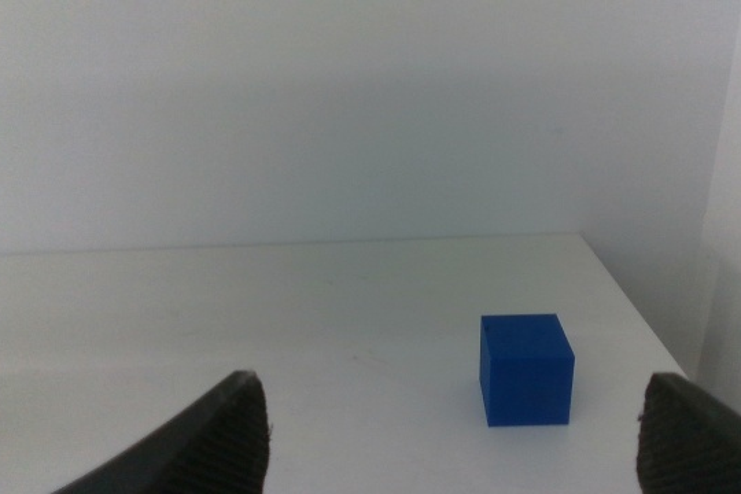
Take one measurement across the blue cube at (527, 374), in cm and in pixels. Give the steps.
Physical span ≈ 6.8 cm
Opposite edges: (527, 314), (527, 426)
Span in the image = 426 - 314 = 112 px
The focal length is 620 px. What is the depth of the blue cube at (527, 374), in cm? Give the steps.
Distance = focal length × physical span / span in the image = 620 × 6.8 / 112 = 37.6 cm
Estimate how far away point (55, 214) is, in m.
0.642
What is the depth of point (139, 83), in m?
0.593
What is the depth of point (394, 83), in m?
0.602
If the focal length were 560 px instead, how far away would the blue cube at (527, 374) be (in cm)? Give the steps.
Distance = focal length × physical span / span in the image = 560 × 6.8 / 112 = 34.0 cm
